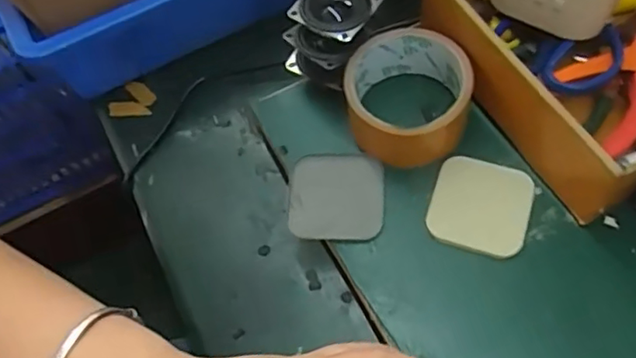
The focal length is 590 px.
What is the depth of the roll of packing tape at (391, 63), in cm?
42.2
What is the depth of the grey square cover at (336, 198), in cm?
41.3
